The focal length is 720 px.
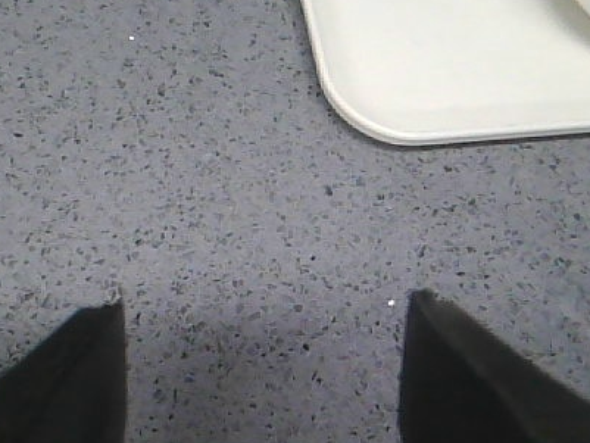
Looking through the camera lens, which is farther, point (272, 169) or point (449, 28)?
point (449, 28)

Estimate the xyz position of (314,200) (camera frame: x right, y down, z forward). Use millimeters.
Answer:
(7, -8, 266)

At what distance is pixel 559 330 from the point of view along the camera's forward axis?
0.264 m

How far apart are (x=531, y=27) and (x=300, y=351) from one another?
0.180 meters

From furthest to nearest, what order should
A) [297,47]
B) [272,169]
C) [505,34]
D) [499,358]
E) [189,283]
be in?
1. [505,34]
2. [297,47]
3. [272,169]
4. [189,283]
5. [499,358]

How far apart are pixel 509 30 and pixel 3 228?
8.77 inches

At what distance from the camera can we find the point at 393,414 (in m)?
0.239

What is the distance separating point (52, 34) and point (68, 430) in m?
0.217

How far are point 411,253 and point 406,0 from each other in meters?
0.118

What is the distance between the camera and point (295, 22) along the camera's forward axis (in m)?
0.297

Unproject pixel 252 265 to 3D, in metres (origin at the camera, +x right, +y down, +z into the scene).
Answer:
(-0.015, 0.015, 0.252)

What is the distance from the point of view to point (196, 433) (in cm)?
22.7

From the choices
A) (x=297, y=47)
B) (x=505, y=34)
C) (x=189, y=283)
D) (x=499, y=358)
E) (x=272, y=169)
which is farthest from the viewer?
(x=505, y=34)

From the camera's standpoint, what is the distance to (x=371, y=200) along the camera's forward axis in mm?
271

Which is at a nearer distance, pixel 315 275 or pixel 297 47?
pixel 315 275

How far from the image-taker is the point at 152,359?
9.15 inches

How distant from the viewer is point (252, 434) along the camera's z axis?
0.754 ft

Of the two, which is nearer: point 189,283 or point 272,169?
point 189,283

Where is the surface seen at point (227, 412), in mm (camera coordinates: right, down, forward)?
(-21, 60, 231)

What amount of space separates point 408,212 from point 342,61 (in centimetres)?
6.9

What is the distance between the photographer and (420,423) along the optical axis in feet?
0.370

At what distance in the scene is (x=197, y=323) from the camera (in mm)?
240
